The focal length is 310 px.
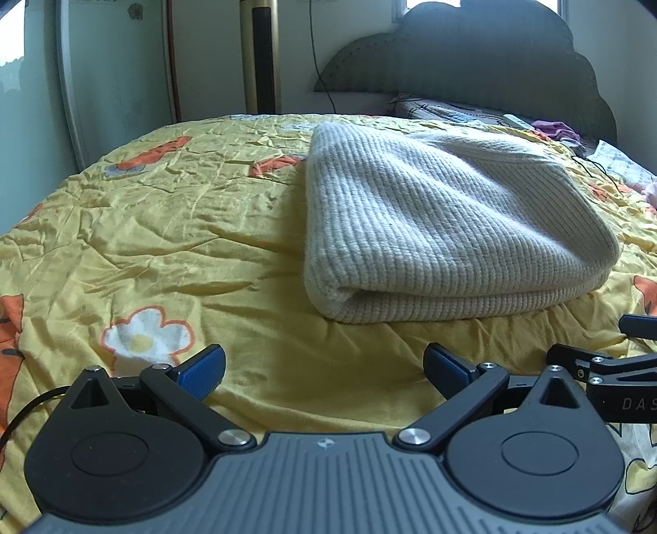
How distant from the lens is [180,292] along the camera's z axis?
0.194 m

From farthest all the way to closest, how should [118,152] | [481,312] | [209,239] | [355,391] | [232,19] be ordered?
[232,19]
[118,152]
[209,239]
[481,312]
[355,391]

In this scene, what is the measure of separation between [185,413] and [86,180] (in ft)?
1.717

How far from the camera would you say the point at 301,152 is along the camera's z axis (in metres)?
0.436

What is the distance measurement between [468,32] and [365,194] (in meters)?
1.622

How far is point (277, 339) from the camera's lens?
168mm

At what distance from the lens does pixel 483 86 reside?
4.124 ft

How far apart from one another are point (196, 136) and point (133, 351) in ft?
1.799

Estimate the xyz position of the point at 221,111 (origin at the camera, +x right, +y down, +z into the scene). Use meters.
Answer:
(-0.540, -0.841, 1.385)

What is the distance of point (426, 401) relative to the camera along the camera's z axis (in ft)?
0.456

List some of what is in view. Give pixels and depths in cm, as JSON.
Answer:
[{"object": "cream ribbed knit sweater", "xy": [444, 222], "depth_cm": 17.0}, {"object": "dark scalloped headboard", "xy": [493, 70], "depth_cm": 118.7}, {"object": "tower fan", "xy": [261, 58], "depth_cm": 85.7}, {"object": "yellow bedspread", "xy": [164, 230], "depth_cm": 26.0}]

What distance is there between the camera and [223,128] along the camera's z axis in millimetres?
604

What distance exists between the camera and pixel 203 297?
0.192 m

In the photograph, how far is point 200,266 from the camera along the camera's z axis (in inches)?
8.55

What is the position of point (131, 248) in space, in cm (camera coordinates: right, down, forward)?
(-17.4, -2.1, 23.6)

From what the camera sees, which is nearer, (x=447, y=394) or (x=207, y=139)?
(x=447, y=394)

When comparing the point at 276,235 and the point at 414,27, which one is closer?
the point at 276,235

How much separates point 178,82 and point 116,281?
5.190 ft
